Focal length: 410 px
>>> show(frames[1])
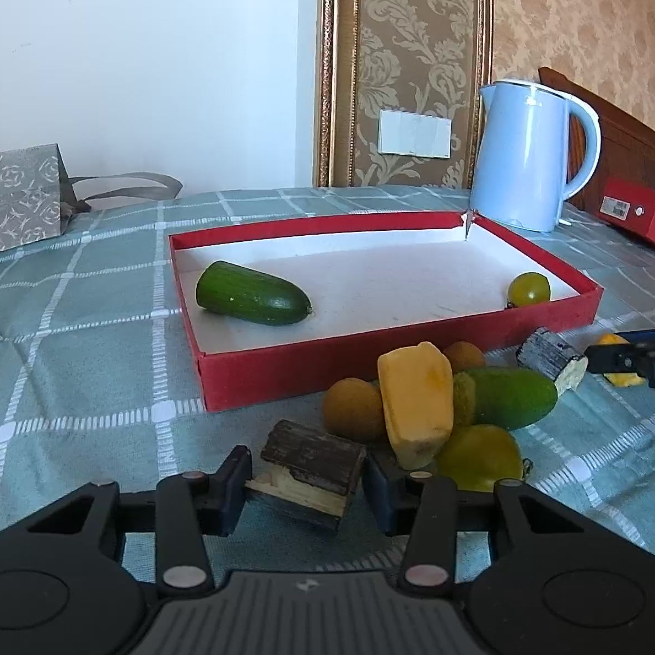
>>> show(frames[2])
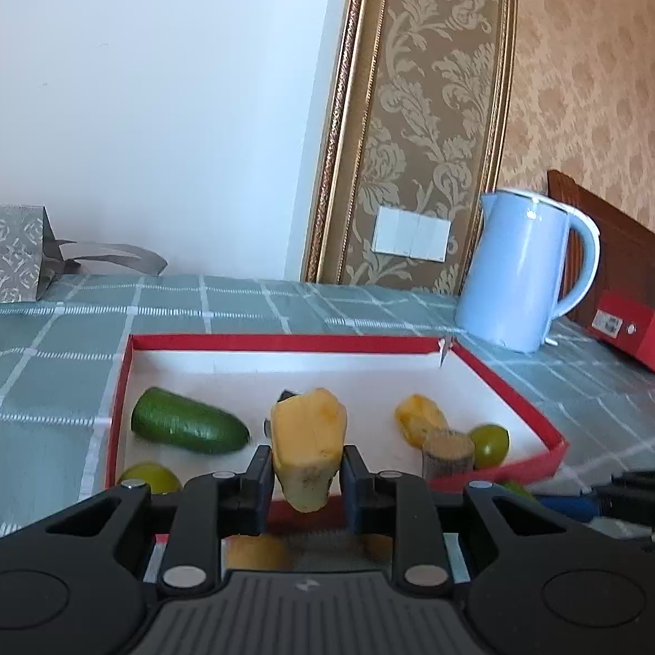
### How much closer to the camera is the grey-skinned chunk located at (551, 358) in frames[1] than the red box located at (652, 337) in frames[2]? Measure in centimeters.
35.5 cm

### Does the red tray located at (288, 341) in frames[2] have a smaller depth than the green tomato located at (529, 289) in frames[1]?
no

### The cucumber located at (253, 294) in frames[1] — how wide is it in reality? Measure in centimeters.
3.2 cm

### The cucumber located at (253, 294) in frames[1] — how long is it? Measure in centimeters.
7.6 cm

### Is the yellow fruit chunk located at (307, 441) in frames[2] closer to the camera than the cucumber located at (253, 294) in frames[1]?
yes

